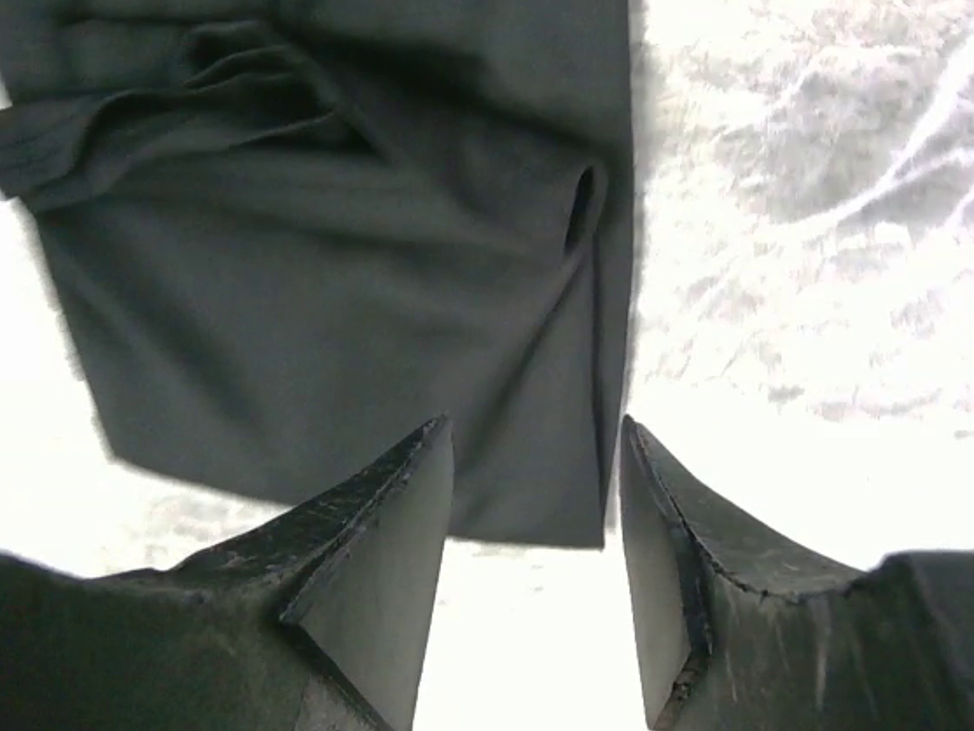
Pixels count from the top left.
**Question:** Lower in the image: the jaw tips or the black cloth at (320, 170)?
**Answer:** In the image, the jaw tips appear lower than the black cloth at (320, 170).

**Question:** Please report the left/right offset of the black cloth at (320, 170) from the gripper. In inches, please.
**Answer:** The lateral offset of the black cloth at (320, 170) from the gripper fingertips is 2.3 in to the left.

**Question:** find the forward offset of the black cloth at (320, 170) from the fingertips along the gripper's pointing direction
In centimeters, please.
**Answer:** The gripper's remaining advance to be level with the black cloth at (320, 170) is 7.4 cm.

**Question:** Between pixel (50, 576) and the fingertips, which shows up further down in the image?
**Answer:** Pixel (50, 576) is further down in the image.

